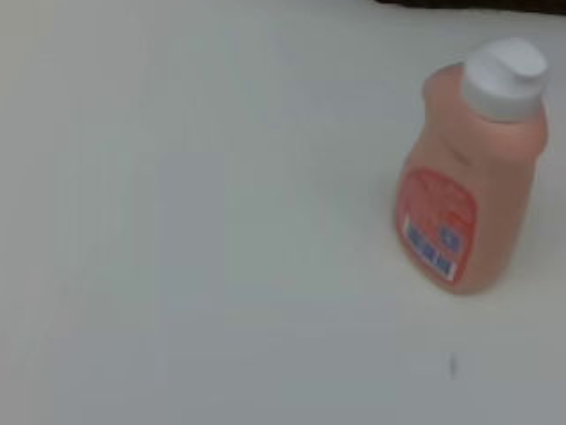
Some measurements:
Operator: depth of the spot at pixel x=297, y=61
Report lengths in centimeters.
Robot: 49.6 centimeters
Operator: Which one is closer to the lens, the spot at pixel x=322, y=274 or the pink bottle at x=474, y=174, in this image?
Robot: the pink bottle at x=474, y=174
Operator: Along the viewing direction, how far away is the spot at pixel x=484, y=350? Report lengths in centimeters.
Robot: 41.1 centimeters
Operator: Can you measure the pink bottle at x=474, y=174 to the spot at pixel x=484, y=350? Report lengths in centimeters.
Robot: 8.2 centimeters
Operator: For this image, determine the depth of the spot at pixel x=11, y=116. Report lengths in centimeters.
Robot: 46.4 centimeters
